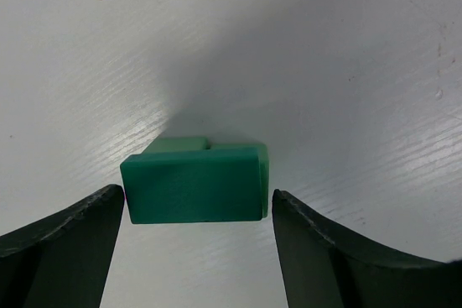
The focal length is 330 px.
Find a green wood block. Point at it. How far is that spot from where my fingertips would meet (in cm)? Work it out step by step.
Where the fingertips would meet: at (195, 195), depth ≈ 14.9 cm
Green wood block: at (167, 144), depth ≈ 17.3 cm
Forward = object depth - fingertip depth = 17.3 - 14.9 = 2.4 cm
Right of the fingertips ≈ -1.6 cm
Down from the fingertips ≈ -2.4 cm
Distance = √(forward² + right² + down²) = √(2.4² + (-1.6)² + (-2.4)²) = 3.8 cm
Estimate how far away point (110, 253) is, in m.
0.13
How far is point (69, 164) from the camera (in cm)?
19.4
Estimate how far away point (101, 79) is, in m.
0.18
